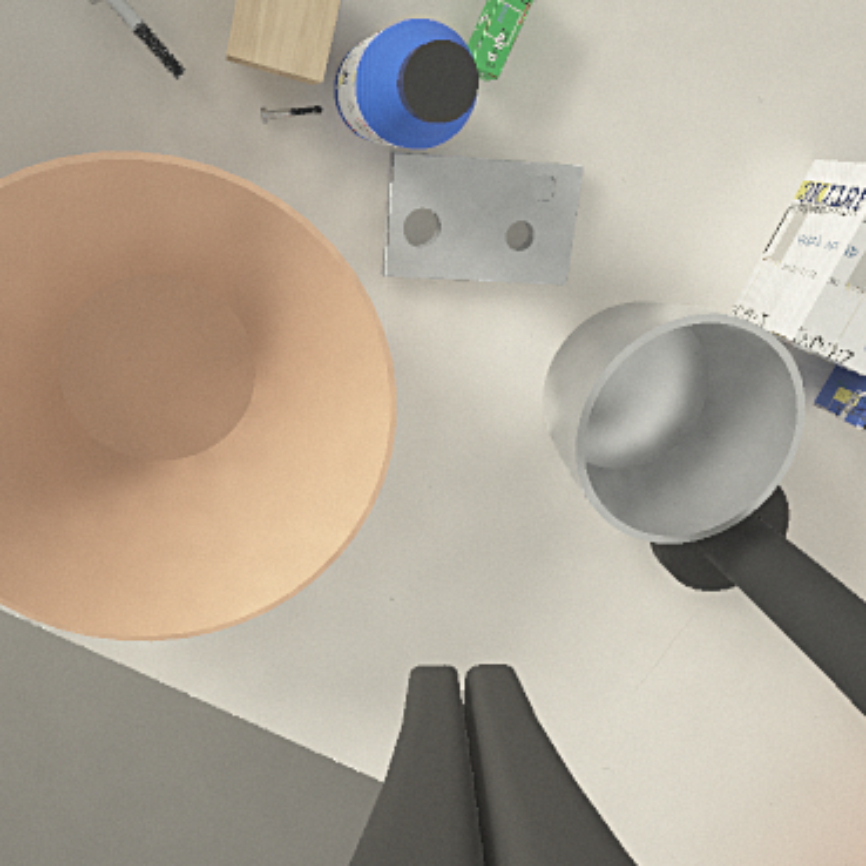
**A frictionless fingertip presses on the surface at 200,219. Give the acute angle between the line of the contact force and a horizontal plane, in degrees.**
36

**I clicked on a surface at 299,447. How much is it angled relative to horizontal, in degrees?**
53

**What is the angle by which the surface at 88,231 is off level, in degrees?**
54

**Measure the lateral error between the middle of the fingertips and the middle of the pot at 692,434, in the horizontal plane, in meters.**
0.235

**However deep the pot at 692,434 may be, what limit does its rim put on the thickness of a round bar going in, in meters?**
0.121

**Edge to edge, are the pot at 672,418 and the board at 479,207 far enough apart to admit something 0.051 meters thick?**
No.

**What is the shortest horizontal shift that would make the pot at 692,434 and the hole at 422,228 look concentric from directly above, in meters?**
0.170

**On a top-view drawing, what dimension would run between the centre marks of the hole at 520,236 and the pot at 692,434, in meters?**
0.125

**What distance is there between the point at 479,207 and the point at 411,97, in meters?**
0.151

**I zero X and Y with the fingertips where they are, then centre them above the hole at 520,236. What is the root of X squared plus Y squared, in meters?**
0.135

